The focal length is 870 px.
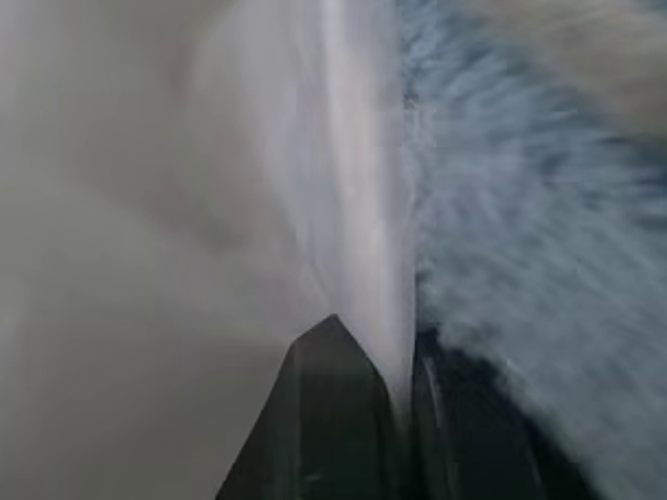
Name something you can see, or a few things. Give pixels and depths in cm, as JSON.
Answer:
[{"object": "towel", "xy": [648, 417], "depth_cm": 6.5}]

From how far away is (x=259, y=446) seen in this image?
6.8 centimetres

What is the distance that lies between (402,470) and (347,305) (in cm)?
1.8

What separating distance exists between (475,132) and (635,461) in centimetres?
2.9

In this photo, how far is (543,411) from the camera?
0.068m

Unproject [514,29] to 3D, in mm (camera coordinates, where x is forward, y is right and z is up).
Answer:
(74, 15, 18)

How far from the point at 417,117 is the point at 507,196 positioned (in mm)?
11

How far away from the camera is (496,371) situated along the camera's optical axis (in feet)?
0.230

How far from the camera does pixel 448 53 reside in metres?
0.077

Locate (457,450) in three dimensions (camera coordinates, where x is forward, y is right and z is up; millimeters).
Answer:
(65, 9, -15)

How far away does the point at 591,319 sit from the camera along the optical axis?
68 millimetres

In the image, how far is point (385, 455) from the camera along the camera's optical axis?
6.5 centimetres

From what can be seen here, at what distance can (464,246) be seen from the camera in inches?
2.89

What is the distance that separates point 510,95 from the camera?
2.86 inches

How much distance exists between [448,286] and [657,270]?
0.054 ft
